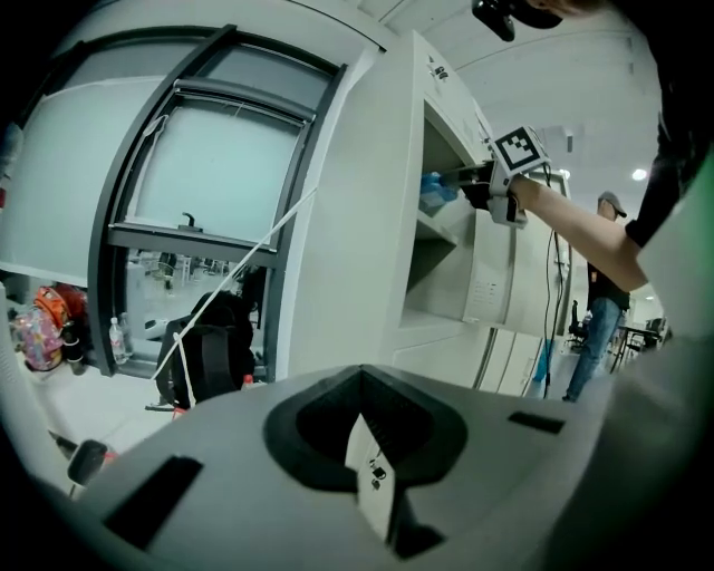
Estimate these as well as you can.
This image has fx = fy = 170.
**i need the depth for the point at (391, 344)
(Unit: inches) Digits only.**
8.3

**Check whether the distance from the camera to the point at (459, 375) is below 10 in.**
nope

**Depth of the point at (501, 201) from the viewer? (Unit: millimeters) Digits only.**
204

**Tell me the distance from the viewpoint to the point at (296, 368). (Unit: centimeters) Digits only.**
46.5

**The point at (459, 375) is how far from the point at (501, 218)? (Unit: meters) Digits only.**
0.424

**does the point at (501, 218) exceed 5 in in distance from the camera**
yep

